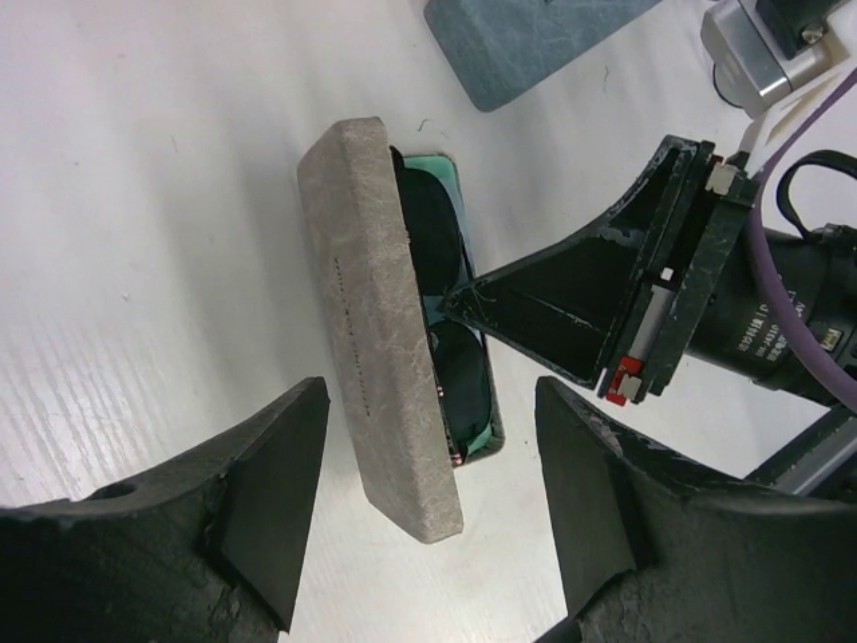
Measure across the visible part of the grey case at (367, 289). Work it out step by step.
Physical span ≈ 15.5 cm
Opposite edges: (335, 125), (418, 539)
Apparent span = √((418 - 335)² + (539 - 125)²) = 422 px
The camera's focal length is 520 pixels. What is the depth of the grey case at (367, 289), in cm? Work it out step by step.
Distance from the camera = focal length · physical span / apparent span = 520 · 15.5 / 422 = 19.1 cm
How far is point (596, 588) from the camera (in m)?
0.092
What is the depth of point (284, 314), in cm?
24.8
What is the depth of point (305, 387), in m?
0.131
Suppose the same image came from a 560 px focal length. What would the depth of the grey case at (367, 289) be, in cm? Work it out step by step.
Distance from the camera = focal length · physical span / apparent span = 560 · 15.5 / 422 = 20.6 cm
